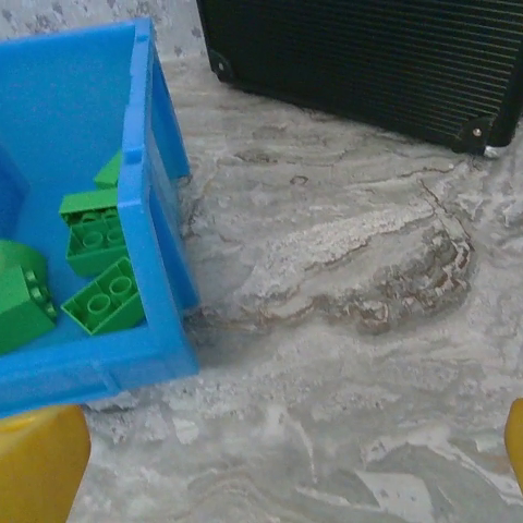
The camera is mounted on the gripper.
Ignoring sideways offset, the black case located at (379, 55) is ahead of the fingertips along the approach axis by 0.293 m.
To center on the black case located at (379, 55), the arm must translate right.
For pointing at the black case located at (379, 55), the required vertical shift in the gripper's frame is up.
